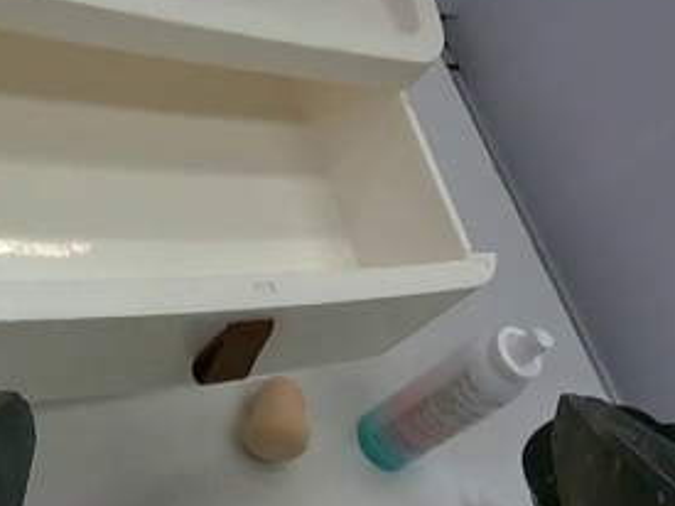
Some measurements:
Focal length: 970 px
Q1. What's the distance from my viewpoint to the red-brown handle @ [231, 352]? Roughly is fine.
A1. 0.36m or so.

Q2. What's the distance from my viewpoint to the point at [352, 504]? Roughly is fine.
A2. 0.61m or so.

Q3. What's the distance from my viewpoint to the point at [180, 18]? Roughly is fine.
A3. 0.37m or so.

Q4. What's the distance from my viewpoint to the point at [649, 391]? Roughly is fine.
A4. 0.87m or so.

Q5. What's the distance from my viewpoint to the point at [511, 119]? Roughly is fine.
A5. 0.97m or so.

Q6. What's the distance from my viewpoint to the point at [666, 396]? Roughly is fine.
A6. 0.85m or so.

